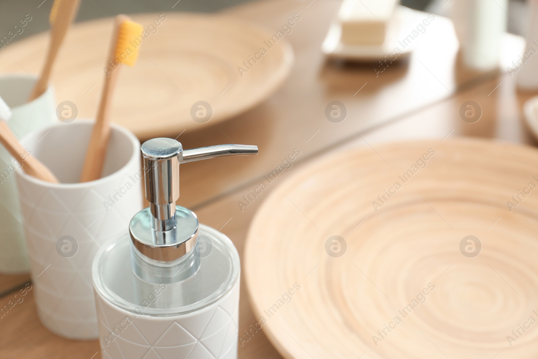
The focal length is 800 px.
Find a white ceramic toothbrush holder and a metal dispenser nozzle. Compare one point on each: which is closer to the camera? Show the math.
White ceramic toothbrush holder: at (75, 219), depth ~ 41.8 cm
Metal dispenser nozzle: at (163, 214), depth ~ 36.7 cm
Comparison: 36.7 < 41.8
Closer to the camera: metal dispenser nozzle
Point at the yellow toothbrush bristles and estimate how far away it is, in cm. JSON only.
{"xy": [128, 42], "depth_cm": 40.9}
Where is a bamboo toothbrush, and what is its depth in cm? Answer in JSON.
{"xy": [112, 68], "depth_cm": 42.8}
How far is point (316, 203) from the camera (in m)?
0.539
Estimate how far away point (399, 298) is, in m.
0.478
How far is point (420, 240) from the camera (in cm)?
52.4
